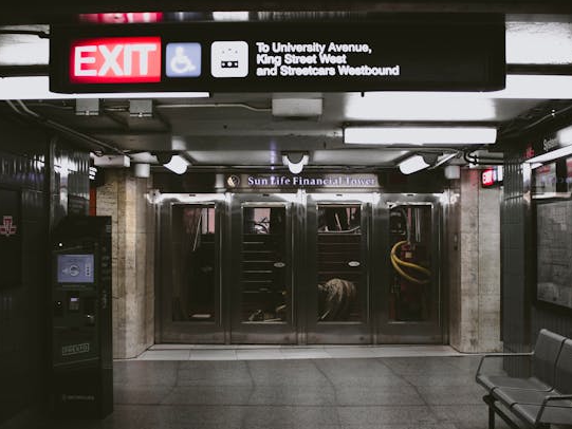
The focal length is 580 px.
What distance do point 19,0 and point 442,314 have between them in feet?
26.4

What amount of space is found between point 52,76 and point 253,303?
6.98 metres

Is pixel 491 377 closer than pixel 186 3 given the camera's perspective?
No

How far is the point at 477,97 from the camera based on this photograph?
4474mm

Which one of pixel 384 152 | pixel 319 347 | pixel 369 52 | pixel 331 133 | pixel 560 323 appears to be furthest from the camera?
pixel 319 347

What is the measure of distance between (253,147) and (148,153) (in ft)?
5.26

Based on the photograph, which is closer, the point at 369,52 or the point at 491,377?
the point at 369,52

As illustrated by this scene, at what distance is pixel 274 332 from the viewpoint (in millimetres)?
9566

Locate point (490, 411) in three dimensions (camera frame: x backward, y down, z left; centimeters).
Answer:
(-502, 175, -181)

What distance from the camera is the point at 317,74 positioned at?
299cm

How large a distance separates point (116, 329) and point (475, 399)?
524 cm

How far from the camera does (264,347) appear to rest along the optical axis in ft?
30.8

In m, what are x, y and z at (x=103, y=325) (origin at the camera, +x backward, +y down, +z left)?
(-5.80, 1.12, 1.83)

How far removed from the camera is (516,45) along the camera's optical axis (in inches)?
144

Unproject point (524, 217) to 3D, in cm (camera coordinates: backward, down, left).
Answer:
(-575, 3, -242)

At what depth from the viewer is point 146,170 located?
27.3ft

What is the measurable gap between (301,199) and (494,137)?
4.39m

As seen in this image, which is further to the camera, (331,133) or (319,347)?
(319,347)

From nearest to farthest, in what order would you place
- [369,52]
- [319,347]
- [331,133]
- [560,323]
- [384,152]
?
[369,52]
[560,323]
[331,133]
[384,152]
[319,347]

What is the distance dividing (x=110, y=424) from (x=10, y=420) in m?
0.86

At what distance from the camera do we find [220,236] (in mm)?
9673

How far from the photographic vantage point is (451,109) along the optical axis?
503cm

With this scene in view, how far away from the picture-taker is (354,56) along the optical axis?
2.99m
